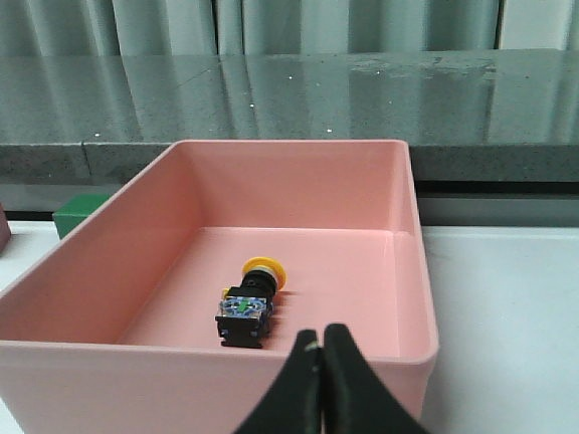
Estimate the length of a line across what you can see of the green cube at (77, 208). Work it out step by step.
True span ~ 5.3 cm
Edge pixels: (56, 227), (95, 194)
Apparent span = sqrt((95 - 56)**2 + (227 - 194)**2) = 51 px
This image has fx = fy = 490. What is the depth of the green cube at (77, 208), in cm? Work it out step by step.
Depth = focal length * true span / apparent span = 490 * 5.3 / 51 = 50.9 cm
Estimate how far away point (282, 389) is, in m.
0.085
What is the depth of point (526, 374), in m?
0.349
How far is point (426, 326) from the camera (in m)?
0.249
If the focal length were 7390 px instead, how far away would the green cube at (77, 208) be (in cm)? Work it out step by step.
Depth = focal length * true span / apparent span = 7390 * 5.3 / 51 = 768.0 cm
